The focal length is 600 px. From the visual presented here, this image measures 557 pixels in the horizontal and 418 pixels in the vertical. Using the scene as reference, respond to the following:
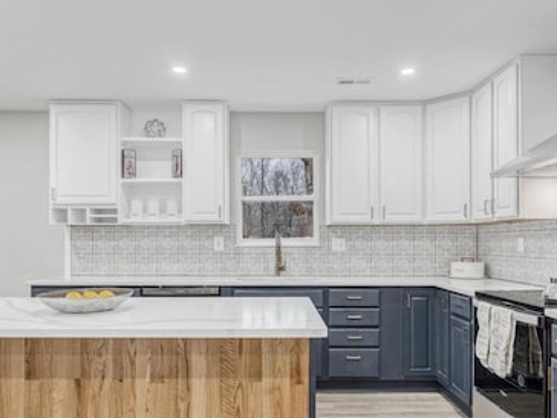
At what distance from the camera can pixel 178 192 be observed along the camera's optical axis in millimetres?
5435

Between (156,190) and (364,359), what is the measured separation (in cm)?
237

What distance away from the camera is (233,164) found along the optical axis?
5548mm

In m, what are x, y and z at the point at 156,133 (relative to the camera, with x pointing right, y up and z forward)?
(-1.10, 0.67, 5.44)

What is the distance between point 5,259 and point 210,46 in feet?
10.1

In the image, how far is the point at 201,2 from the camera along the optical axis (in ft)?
10.4

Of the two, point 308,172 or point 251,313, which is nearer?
point 251,313

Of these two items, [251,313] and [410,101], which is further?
[410,101]

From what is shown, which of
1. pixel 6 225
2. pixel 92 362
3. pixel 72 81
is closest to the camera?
pixel 92 362

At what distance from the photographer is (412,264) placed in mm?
5440

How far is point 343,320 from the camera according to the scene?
15.5 ft

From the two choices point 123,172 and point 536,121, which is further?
point 123,172

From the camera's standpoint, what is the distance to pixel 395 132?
5.14m

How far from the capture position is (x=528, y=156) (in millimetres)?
3410

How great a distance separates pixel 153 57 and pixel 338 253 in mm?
2442

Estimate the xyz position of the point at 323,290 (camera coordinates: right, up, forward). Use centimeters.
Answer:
(36, -65, 475)

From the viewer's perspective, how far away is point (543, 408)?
2772 millimetres

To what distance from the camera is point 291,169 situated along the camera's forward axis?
5574 millimetres

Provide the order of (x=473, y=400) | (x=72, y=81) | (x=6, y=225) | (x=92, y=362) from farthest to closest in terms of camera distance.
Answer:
(x=6, y=225) > (x=72, y=81) > (x=473, y=400) > (x=92, y=362)

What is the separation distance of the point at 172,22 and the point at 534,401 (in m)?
2.79

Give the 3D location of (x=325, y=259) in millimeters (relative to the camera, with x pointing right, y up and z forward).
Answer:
(430, -470, 5474)

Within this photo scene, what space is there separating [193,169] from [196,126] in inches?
14.4

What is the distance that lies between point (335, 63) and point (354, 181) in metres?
1.27
